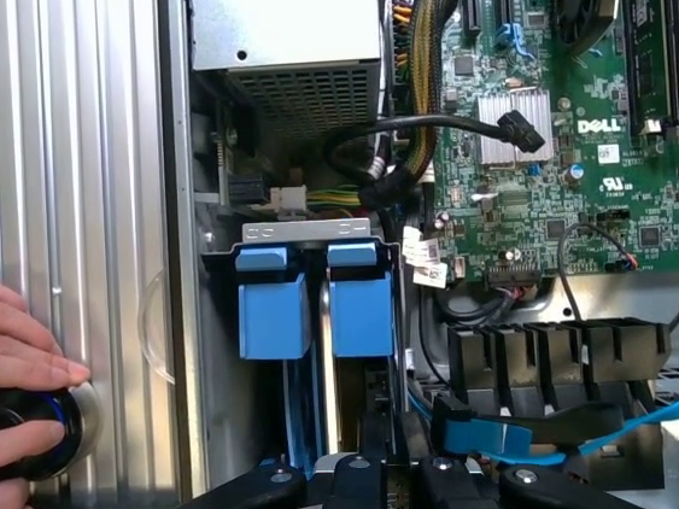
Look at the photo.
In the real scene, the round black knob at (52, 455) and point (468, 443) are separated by 11.5in, point to point.
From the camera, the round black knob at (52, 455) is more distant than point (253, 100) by 4.7in.
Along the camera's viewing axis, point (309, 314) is 6.9in out.
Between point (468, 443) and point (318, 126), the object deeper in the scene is point (318, 126).
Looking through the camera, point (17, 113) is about 13.4in away.
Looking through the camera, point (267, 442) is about 8.8in away.
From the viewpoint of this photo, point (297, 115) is 8.1in away.
